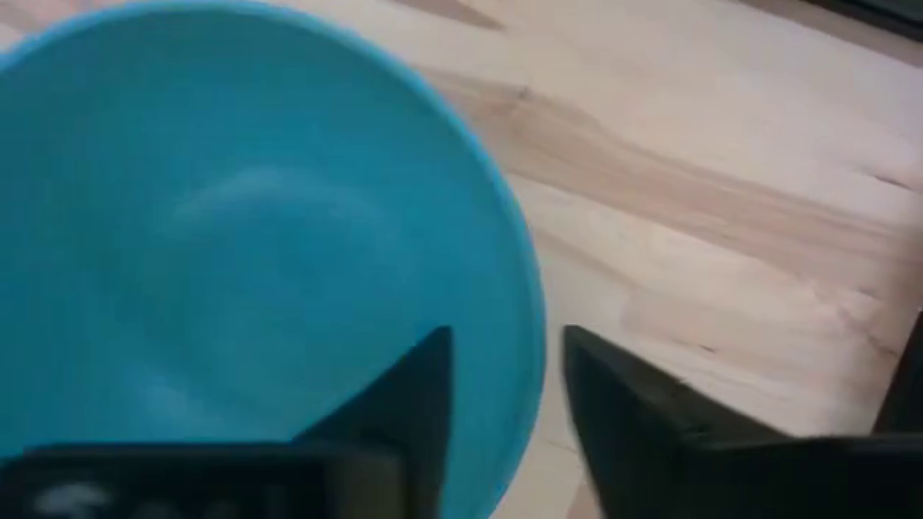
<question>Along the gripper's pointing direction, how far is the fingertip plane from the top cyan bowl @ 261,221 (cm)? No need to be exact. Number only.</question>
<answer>5</answer>
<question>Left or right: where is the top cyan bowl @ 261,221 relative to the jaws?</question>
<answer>left</answer>
